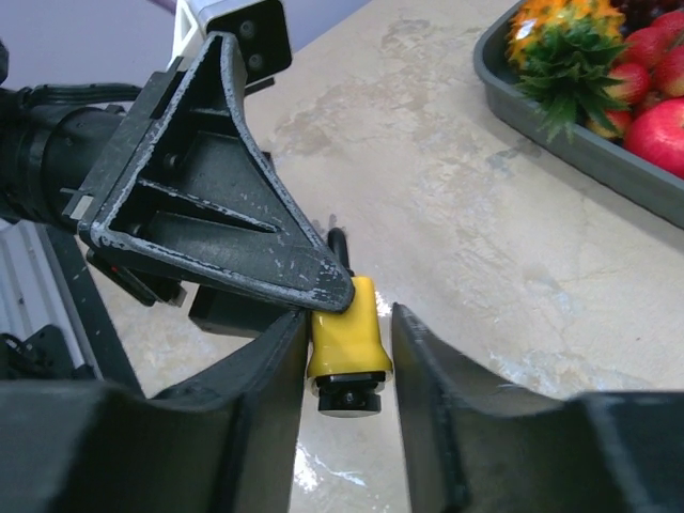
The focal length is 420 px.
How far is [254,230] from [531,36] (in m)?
0.382

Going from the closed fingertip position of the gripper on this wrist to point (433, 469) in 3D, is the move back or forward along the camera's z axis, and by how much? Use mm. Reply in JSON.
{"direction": "back", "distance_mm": 76}

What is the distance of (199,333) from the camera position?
16.43 inches

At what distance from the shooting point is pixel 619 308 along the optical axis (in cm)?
34.0

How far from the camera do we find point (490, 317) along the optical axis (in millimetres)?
361

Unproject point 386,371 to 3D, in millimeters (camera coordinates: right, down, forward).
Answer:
(11, 34, 133)

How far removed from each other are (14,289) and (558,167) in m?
0.629

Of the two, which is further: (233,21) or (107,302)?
(107,302)

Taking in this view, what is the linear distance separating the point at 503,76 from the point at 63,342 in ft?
1.799

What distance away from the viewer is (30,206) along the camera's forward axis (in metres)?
0.178

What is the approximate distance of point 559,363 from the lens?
33.1 cm

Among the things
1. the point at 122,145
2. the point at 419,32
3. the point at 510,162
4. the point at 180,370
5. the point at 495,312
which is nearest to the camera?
the point at 122,145

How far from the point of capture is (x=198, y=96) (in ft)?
0.522

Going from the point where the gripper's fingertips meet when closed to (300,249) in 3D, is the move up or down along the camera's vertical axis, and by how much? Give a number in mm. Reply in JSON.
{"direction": "up", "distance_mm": 22}

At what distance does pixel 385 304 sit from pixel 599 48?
0.973 ft

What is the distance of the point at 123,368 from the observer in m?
0.420

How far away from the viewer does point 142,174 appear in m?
0.137

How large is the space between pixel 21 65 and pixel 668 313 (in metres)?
0.665

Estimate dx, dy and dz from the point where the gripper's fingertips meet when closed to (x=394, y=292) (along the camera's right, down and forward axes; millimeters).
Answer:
(43, 9, 242)

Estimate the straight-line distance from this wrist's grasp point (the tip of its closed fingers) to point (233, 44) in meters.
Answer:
0.116

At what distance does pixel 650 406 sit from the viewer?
0.032 m

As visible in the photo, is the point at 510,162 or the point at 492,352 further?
the point at 510,162

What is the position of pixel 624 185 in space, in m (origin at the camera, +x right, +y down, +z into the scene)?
(0.242, -0.068, 0.367)

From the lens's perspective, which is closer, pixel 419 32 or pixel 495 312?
pixel 495 312

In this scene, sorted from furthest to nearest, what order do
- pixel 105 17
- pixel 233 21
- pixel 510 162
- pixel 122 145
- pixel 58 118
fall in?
pixel 105 17, pixel 510 162, pixel 233 21, pixel 58 118, pixel 122 145

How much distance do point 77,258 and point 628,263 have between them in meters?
0.589

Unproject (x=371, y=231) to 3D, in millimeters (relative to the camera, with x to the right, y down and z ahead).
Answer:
(21, -32, 428)
